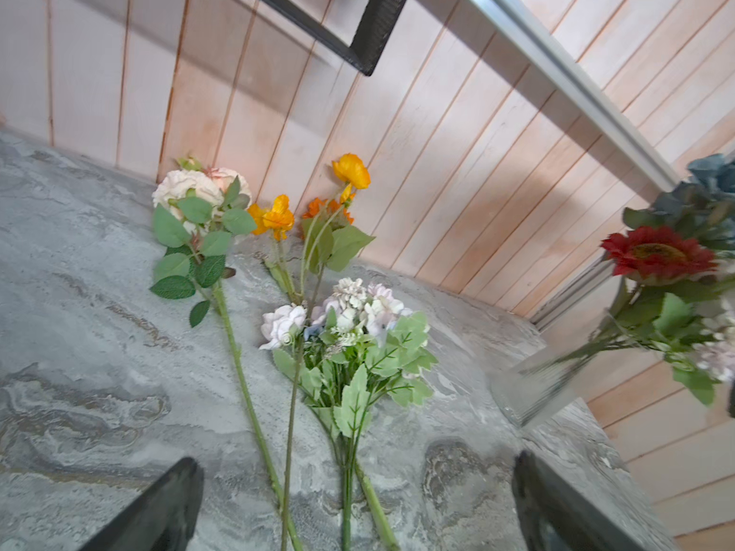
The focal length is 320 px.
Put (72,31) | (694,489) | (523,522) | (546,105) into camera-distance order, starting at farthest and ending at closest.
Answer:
(694,489) → (546,105) → (72,31) → (523,522)

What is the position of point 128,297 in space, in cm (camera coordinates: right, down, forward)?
(-23.5, 2.0, 30.4)

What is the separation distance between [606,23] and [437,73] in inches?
9.55

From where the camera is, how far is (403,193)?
56.8 cm

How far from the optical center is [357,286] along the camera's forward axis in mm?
383

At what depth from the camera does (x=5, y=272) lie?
0.850ft

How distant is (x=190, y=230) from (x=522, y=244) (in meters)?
0.637

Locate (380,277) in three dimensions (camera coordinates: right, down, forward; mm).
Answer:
(21, 5, 579)

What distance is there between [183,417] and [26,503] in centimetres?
9.6

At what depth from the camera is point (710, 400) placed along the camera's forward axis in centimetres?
31.4

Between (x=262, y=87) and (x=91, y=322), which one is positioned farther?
(x=262, y=87)

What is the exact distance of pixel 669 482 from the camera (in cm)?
61.0

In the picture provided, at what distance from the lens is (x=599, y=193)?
66.3cm

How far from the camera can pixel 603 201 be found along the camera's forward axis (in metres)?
0.681

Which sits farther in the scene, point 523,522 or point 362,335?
point 362,335

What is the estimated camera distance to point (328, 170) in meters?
0.514

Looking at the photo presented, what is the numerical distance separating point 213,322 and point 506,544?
393 mm

